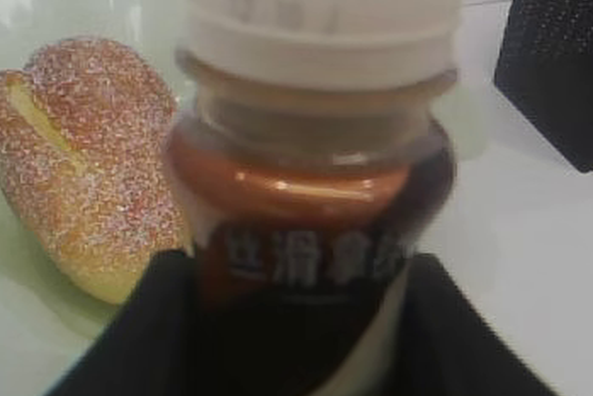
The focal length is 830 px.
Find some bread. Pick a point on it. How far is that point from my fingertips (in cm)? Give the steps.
Where the fingertips would meet: pixel (296, 315), depth ≈ 12.0 cm
Bread: pixel (77, 123), depth ≈ 25.7 cm
Ahead = object depth − fingertip depth = 25.7 − 12.0 = 13.7 cm
Right of the fingertips ≈ -6.5 cm
Down from the fingertips ≈ -2.3 cm
Total distance = √(ahead² + right² + down²) = √(13.7² + (-6.5)² + (-2.3)²) = 15.3 cm
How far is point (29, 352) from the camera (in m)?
0.255
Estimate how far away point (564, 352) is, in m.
0.267
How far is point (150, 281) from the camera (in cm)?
10.8
